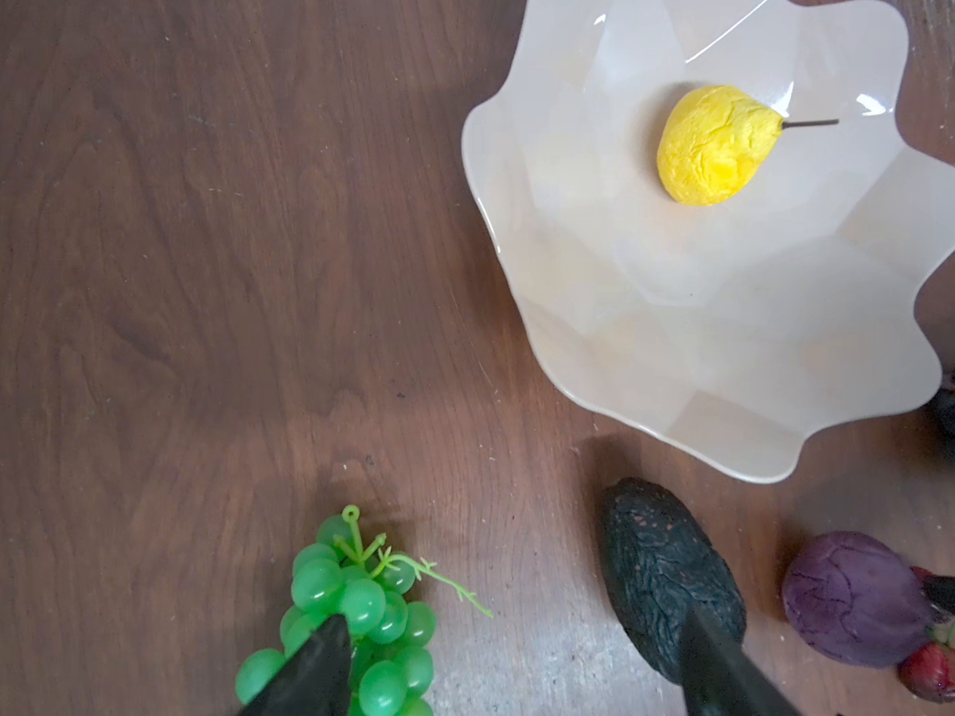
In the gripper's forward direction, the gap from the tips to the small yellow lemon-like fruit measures 18.7 centimeters.
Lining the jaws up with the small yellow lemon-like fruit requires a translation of 10.5 centimeters to the right and 8.9 centimeters up.
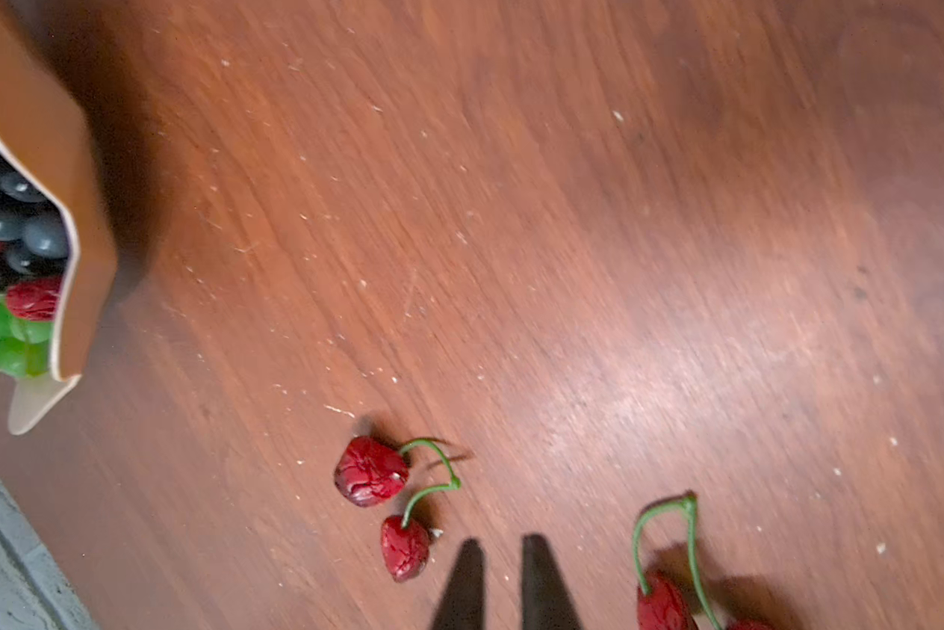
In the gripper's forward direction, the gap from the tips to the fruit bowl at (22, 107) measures 13.2 centimeters.
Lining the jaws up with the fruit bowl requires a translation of 17.4 centimeters to the left and 5.7 centimeters up.
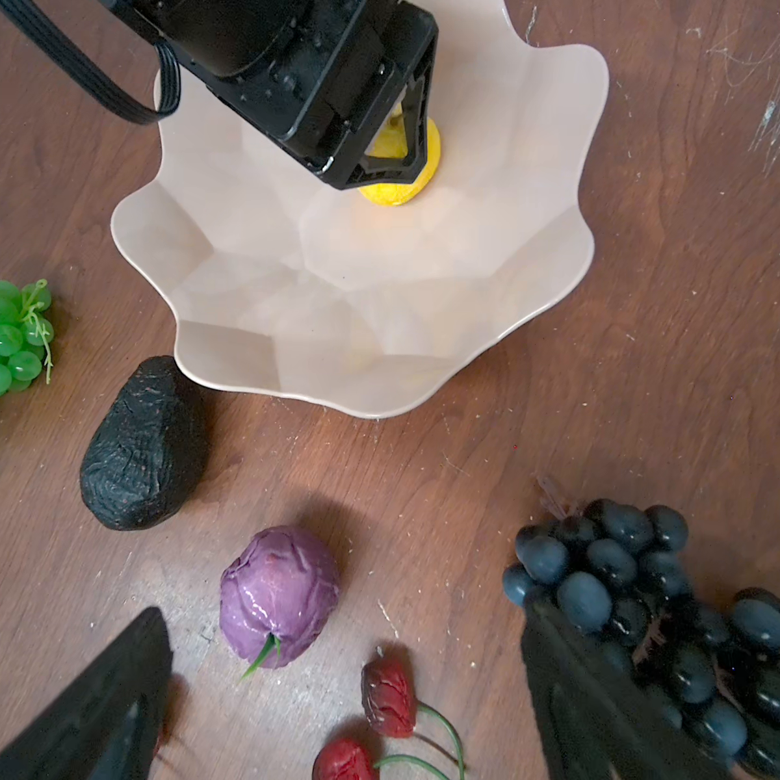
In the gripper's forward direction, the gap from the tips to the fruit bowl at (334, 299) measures 19.9 centimeters.
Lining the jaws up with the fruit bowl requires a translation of 0.4 centimeters to the left and 0.9 centimeters up.
